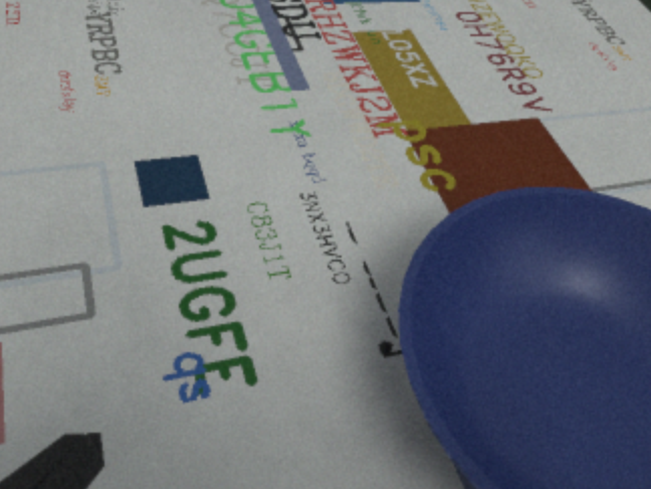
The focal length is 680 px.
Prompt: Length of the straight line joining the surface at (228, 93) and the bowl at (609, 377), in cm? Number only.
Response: 17.3

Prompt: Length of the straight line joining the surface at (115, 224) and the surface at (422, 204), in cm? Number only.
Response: 10.3

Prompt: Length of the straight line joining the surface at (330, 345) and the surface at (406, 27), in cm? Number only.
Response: 18.3

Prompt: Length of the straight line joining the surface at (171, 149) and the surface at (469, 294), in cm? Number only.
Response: 11.7

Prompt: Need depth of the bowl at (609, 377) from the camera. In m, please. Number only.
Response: 0.195

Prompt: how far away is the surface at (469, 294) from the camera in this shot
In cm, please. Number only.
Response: 20.1

